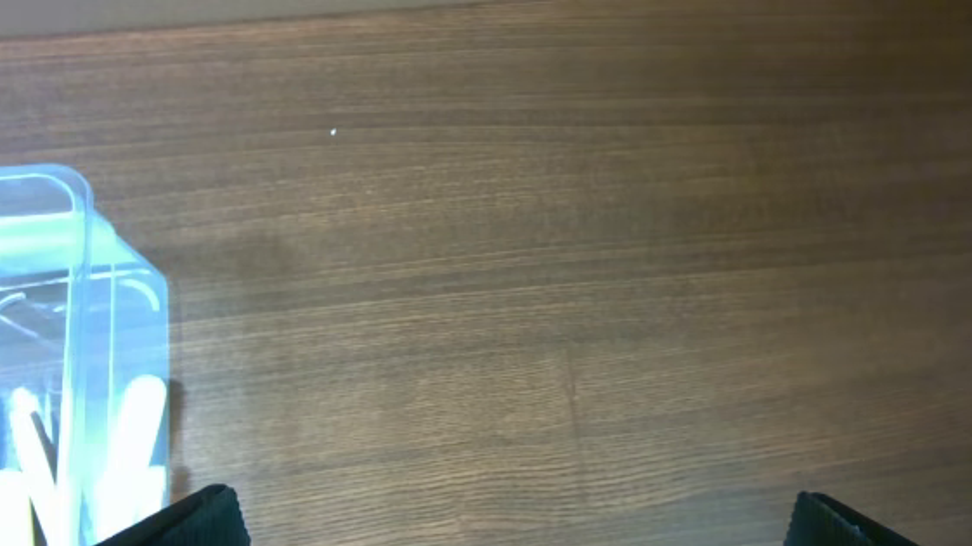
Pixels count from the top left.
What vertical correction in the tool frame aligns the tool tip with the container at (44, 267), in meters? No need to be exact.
0.04 m down
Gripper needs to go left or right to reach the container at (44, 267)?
Left
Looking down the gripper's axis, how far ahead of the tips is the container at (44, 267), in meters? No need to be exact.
Approx. 0.24 m
